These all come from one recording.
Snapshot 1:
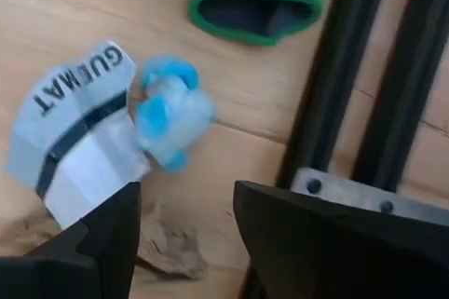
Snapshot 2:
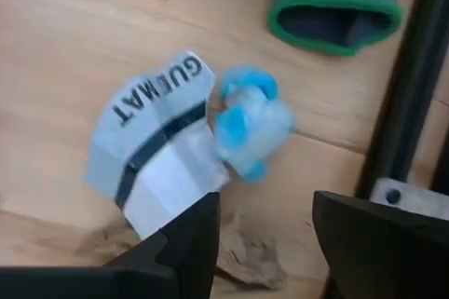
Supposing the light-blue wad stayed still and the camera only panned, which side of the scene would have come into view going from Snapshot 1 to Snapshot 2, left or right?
left

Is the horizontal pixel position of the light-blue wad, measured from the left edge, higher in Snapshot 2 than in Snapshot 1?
yes

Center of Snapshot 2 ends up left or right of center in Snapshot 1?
left

